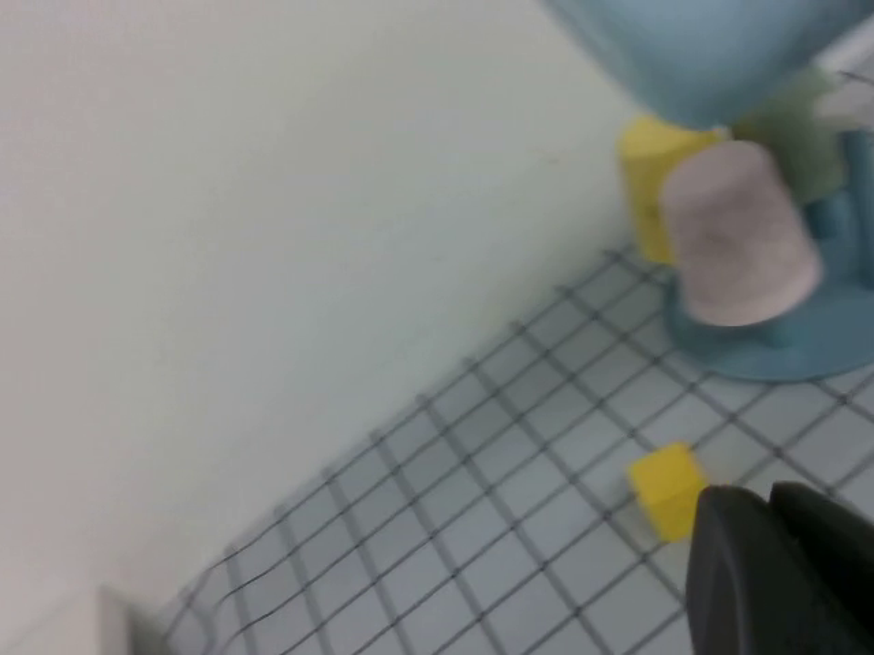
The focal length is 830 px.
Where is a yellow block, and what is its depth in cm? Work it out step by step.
Pixel: (665, 478)
Edge pixels: (644, 508), (703, 478)
Size in the image = √((703 - 644)² + (508 - 478)²) = 66 px
True size ≈ 3.8 cm
Depth = focal length · true size / size in the image = 830 · 3.8 / 66 = 47.8 cm
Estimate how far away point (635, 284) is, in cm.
69.7
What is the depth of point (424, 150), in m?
0.633
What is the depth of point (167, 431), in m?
0.653
